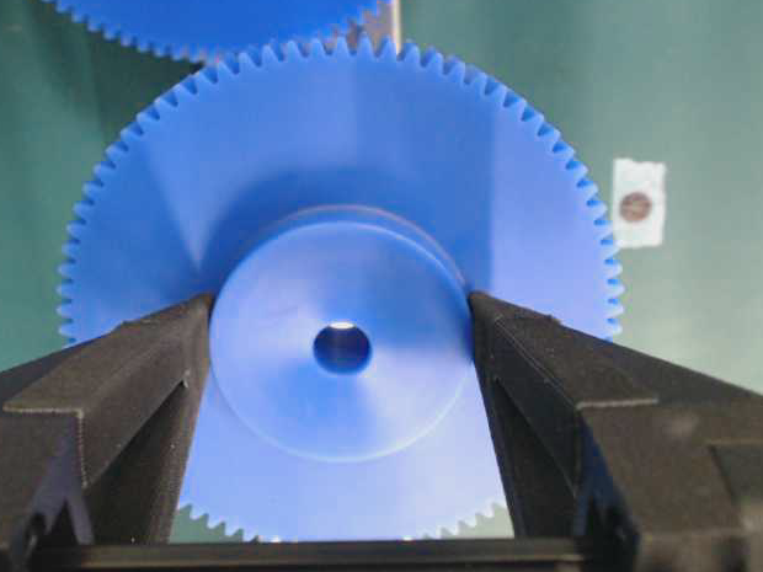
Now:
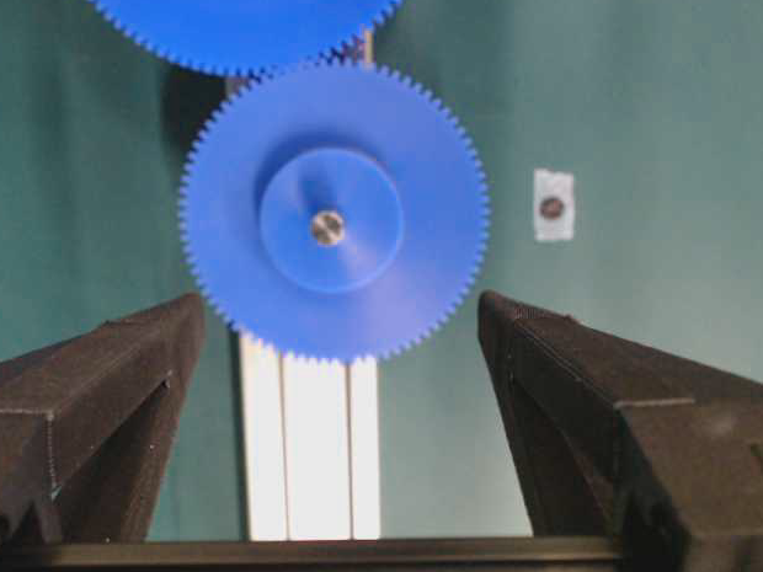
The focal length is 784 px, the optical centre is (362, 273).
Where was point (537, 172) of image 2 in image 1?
[617, 163]
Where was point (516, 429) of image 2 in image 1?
on the gripper
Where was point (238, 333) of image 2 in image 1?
hidden
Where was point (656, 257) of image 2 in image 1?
out of view
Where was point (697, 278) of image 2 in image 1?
out of view
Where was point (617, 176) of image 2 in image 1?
[721, 163]
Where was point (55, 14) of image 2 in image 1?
out of view
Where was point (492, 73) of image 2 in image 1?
[559, 31]
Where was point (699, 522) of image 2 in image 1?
on the gripper
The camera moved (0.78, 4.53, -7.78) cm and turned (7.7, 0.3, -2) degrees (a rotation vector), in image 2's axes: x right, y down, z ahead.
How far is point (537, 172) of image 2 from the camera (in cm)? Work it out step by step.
In image 1: (617, 163)
Lens distortion: small
Without the rotation = (617, 163) rotated by (-7.7, -0.3, 2) degrees = (612, 278)
Disparity in y = 278 − 172 = 106 px
Pixels from centre = 278 − 273 = 5 px
Depth = (focal length × move down − pixels from centre × move ahead) / disparity = (784 × 4.53 − 5 × (-7.78)) / 106 = (3551.52 − (-38.9)) / 106 = 3590.42 / 106 = 33.9 cm
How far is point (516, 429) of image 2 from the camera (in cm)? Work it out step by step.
In image 1: it moves with the camera, so can't triangulate
Estimated depth ≈ 13.8 cm
